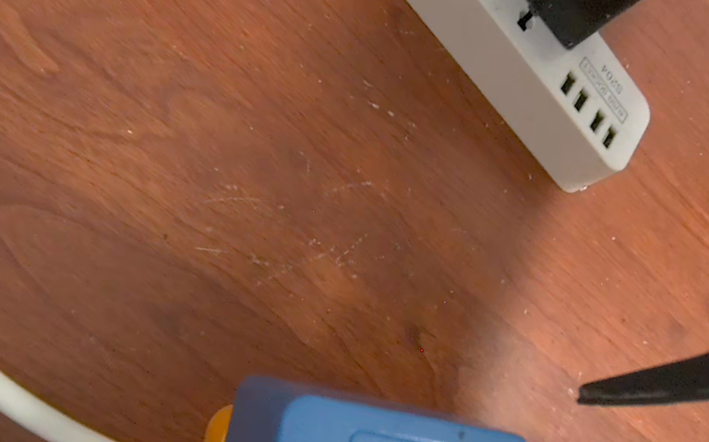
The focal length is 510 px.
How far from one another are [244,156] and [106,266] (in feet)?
0.186

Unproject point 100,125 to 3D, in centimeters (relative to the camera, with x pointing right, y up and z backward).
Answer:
(-8.0, 2.7, -17.7)

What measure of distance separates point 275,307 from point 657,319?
20.6 cm

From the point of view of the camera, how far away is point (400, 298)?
20.3 cm

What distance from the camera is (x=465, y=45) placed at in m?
0.228

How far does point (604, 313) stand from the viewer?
0.243m

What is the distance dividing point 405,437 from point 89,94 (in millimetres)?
147

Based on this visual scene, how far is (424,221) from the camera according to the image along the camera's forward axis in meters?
0.214

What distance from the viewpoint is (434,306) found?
208 millimetres

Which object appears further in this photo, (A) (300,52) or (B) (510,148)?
(B) (510,148)

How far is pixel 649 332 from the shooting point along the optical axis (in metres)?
0.252

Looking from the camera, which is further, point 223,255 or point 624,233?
point 624,233

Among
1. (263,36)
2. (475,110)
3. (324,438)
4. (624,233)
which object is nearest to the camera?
(324,438)

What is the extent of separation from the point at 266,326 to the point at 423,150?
9.6cm

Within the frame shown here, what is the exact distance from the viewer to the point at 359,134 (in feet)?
0.690

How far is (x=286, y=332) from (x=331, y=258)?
32 millimetres

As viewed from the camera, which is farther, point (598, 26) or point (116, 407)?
point (598, 26)

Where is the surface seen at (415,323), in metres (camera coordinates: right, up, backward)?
(0.025, -0.040, -0.203)

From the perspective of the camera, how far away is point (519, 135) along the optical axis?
0.789 feet

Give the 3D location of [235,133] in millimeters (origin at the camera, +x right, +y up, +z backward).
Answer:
(-41, 28, -192)

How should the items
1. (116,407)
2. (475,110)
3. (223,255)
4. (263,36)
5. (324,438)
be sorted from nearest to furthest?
(324,438) → (116,407) → (223,255) → (263,36) → (475,110)

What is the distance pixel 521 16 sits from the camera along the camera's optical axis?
0.220 metres

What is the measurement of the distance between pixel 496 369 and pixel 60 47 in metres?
0.193
